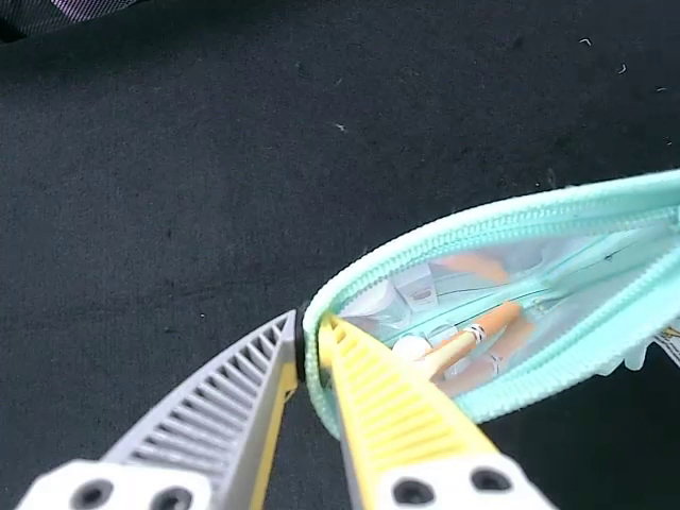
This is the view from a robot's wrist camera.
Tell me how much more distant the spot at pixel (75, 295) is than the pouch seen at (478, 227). 19.5 centimetres.
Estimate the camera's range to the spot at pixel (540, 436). 27.2 centimetres.
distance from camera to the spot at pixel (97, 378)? 31.4 centimetres.
